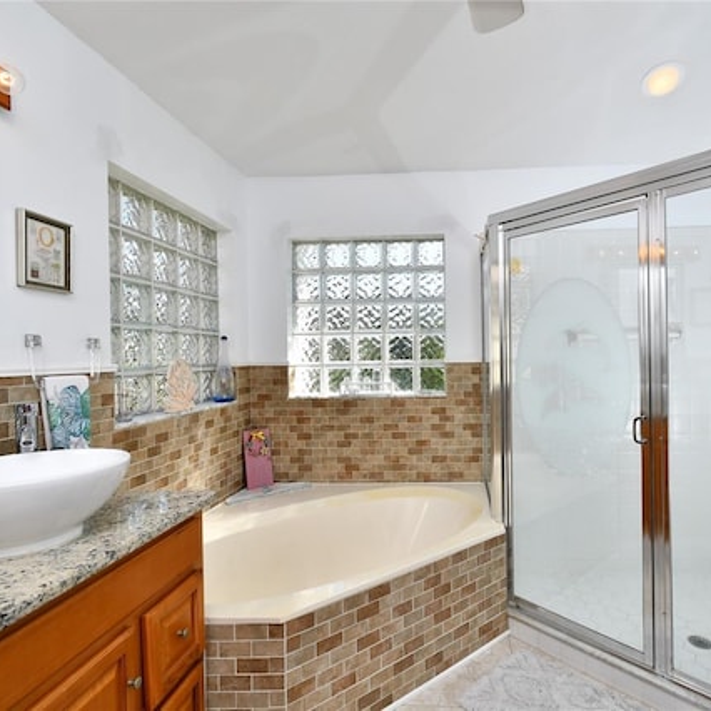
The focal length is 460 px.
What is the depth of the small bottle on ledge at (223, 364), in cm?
264.6
